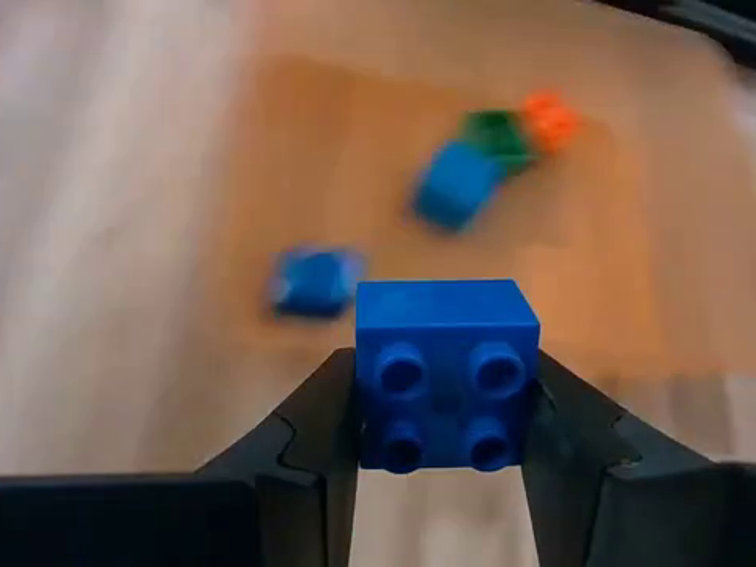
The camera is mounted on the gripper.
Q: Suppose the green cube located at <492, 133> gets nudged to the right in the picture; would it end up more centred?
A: no
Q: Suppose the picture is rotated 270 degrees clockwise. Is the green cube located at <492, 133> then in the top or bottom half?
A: top
